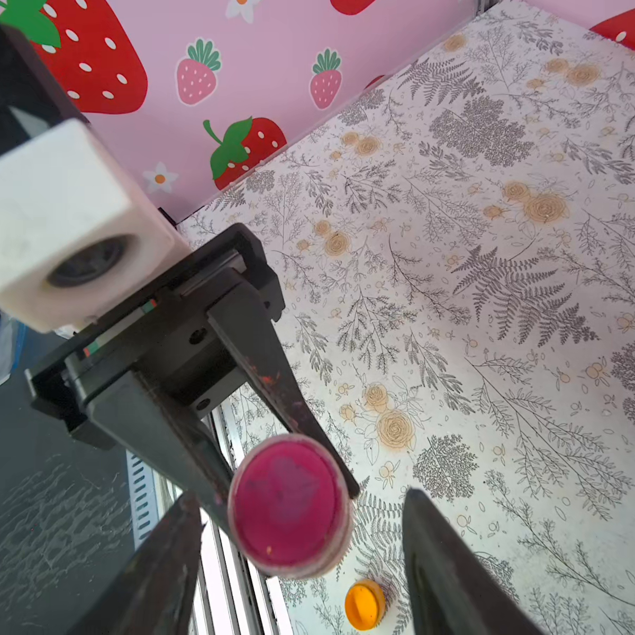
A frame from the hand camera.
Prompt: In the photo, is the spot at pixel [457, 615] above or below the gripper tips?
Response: below

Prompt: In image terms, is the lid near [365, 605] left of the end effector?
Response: no

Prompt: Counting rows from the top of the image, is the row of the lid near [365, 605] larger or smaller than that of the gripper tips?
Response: larger

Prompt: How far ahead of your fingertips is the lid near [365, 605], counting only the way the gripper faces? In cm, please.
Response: 11.3 centimetres

